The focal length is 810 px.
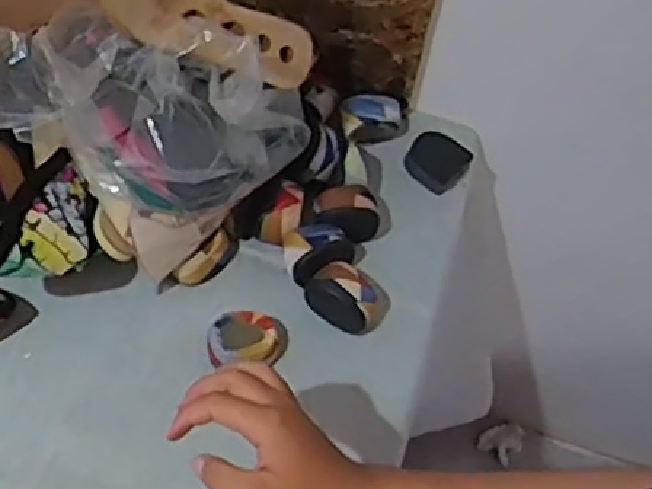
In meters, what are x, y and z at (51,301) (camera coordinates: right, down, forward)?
(-0.262, 0.055, 0.759)

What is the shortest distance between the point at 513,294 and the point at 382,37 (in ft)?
1.580

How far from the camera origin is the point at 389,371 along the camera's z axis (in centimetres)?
73.5

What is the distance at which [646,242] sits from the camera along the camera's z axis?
1034 millimetres

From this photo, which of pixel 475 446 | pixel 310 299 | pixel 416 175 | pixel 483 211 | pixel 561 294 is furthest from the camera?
pixel 475 446

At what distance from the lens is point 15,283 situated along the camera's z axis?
2.471 ft

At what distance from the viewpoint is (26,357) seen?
2.379 ft

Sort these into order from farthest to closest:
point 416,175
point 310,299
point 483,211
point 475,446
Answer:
point 475,446 > point 483,211 > point 416,175 > point 310,299

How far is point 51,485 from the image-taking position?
0.673 meters

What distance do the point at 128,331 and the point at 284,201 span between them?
0.190 m

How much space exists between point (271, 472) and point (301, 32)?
399 mm

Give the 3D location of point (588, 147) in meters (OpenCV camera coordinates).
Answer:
(0.279, -0.104, 0.897)

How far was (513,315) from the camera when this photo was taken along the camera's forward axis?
117.4 cm

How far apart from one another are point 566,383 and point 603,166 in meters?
0.489

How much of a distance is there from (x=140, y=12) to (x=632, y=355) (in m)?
0.882

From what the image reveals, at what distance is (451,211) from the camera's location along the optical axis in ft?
2.747

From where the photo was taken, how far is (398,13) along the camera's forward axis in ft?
2.488

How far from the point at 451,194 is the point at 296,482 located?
0.424 meters

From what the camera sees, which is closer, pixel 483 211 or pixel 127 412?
pixel 127 412

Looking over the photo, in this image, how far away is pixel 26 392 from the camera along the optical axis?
71.2 cm

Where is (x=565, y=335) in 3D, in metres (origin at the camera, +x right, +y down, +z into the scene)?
(0.340, 0.129, 1.211)

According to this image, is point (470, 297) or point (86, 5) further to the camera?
point (470, 297)

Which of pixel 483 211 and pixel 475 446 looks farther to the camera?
pixel 475 446
